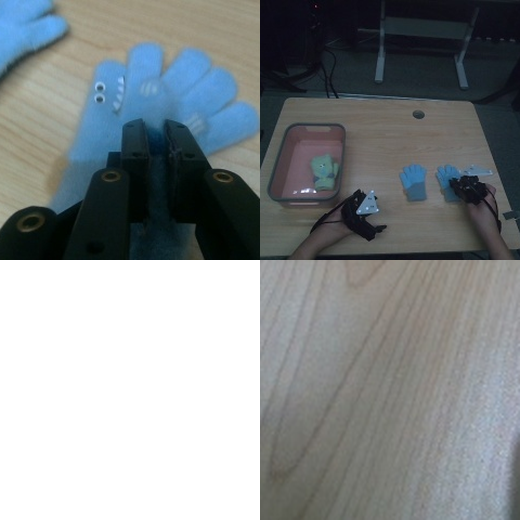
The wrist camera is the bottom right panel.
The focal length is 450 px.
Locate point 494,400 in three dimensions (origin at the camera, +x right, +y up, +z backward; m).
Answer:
(0.026, -0.002, -0.116)

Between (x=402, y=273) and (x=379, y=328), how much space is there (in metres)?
0.021

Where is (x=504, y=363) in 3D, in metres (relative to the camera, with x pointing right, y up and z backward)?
(0.030, 0.007, -0.120)

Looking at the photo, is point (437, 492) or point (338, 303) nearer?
point (437, 492)

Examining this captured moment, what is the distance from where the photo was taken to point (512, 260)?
0.443ft

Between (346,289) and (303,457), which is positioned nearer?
(303,457)

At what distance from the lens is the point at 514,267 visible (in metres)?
0.134

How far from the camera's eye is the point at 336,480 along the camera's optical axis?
0.106 m

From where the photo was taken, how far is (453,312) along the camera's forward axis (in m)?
0.127

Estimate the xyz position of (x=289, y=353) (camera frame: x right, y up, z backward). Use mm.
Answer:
(-28, 10, -120)

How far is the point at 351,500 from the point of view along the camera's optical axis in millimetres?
104

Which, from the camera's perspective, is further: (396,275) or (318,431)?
(396,275)

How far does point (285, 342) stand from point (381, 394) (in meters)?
0.031

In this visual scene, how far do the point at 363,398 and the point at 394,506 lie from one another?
28mm

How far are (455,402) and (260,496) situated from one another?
0.174ft

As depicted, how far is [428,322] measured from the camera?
0.125 m

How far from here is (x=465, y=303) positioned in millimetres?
128

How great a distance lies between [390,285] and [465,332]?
2.6 cm

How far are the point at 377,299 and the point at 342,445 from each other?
44 mm

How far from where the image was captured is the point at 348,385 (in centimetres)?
11.6

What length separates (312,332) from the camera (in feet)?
0.402
